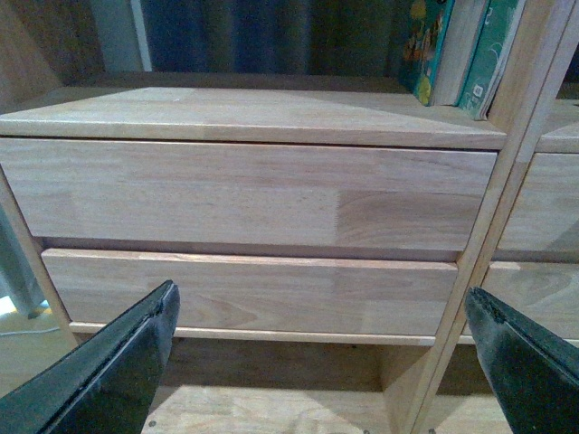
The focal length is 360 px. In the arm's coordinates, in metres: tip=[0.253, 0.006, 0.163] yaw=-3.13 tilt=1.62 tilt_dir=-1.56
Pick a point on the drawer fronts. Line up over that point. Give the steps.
Drawer fronts: at (253, 195)
Spot straight below the gripper: (312, 405)
Gap right in the picture ~ -0.047 m
Gap up in the picture ~ 0.308 m
Picture right, in the arm's axes = (cos(yaw), sin(yaw)) = (cos(-3.13), sin(-3.13)) = (-1.000, -0.012)
Picture up, in the arm's axes = (-sin(yaw), cos(yaw)) = (0.012, -1.000)
Move = gap right * picture right + gap up * picture up = -0.047 * (-1.000, -0.012) + 0.308 * (0.012, -1.000) = (0.051, -0.307) m
Target = tip + move = (0.253, 0.006) + (0.051, -0.307) = (0.304, -0.301) m
Distance to move = sqrt(0.051**2 + (-0.307)**2) = 0.311 m
Lined up to begin with (within 0.02 m)? 0.311 >= 0.02, so no
